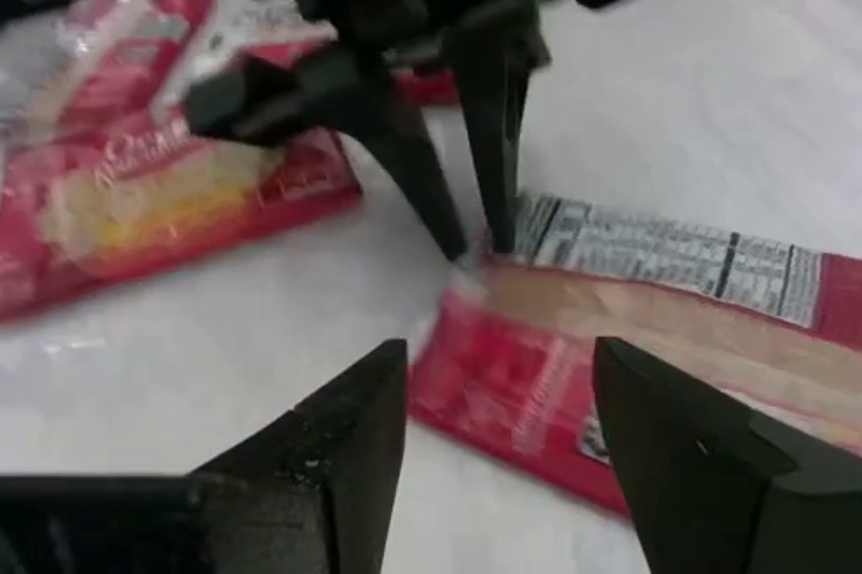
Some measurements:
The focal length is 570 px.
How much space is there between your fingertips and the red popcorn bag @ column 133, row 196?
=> 7.8in.
